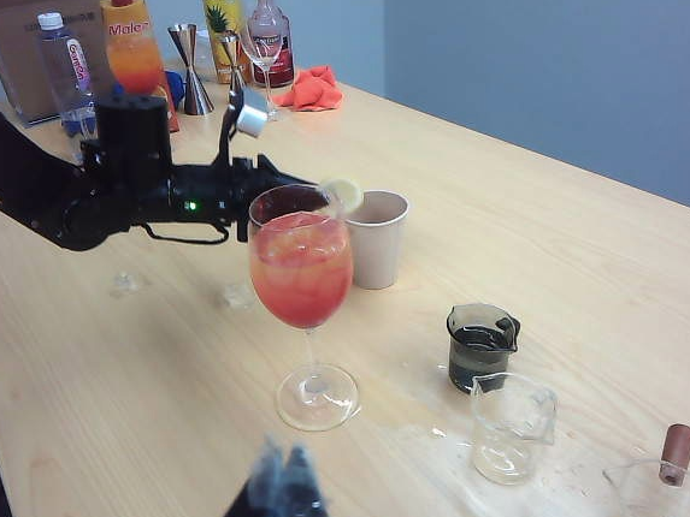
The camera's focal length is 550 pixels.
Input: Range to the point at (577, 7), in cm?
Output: 144.6 cm
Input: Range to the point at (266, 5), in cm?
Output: 105.7 cm
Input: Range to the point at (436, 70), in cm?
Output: 194.4 cm
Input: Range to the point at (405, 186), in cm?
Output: 80.5 cm
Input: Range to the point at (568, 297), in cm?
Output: 59.0 cm
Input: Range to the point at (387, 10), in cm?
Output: 201.4 cm
